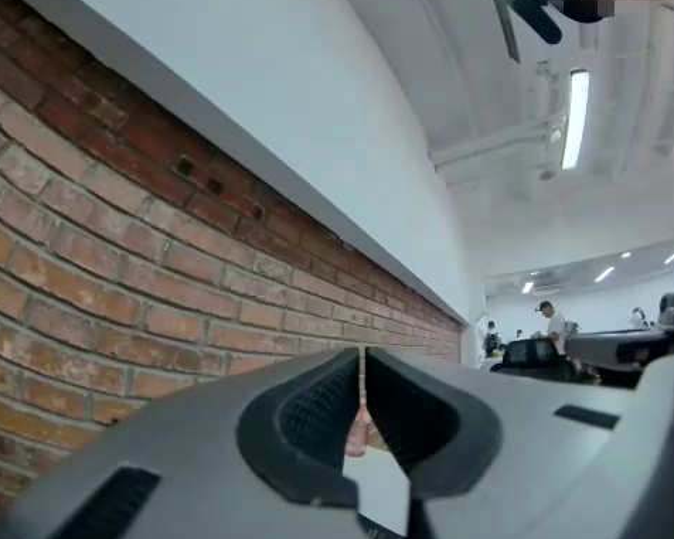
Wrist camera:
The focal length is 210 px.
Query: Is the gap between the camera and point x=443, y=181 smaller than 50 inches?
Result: No
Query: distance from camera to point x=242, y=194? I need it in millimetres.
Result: 468 millimetres
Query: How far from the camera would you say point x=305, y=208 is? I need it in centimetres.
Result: 55.3 centimetres
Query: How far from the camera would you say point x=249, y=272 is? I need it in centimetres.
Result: 47.4 centimetres
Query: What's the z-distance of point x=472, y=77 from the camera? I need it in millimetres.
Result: 1214 millimetres
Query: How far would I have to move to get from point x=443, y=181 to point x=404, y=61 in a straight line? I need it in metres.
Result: 1.438 metres
